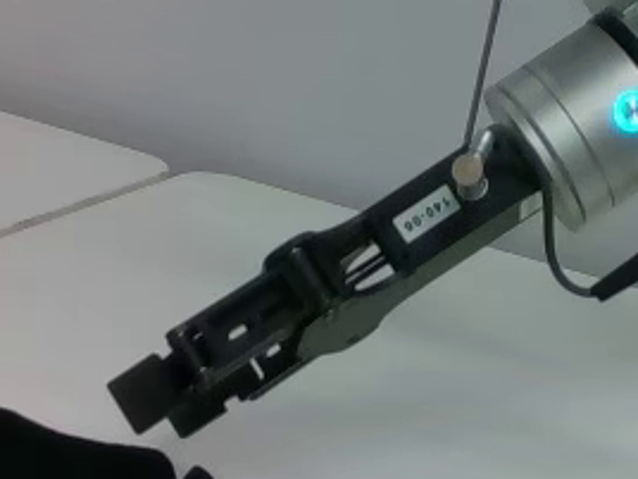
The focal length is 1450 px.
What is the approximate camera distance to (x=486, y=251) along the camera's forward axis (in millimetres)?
837

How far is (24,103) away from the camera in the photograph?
3.102 feet

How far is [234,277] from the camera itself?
71.2 centimetres

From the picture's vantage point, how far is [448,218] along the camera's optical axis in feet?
1.525

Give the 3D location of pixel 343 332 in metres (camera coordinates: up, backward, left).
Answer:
(-0.031, -0.483, -0.008)

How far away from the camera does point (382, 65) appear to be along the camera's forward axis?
0.865 meters

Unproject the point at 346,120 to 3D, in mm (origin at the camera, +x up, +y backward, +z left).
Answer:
(72, -881, -16)

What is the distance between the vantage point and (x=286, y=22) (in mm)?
879

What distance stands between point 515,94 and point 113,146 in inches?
18.77

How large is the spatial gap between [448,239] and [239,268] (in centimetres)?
27.8

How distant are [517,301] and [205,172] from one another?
24.7cm

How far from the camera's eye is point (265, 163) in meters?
0.904

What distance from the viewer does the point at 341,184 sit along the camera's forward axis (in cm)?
89.1

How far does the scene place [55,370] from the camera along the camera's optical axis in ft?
1.883

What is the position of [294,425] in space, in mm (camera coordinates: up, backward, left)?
(-71, -561, 9)

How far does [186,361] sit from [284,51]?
0.448 metres

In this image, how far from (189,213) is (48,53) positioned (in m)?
0.191
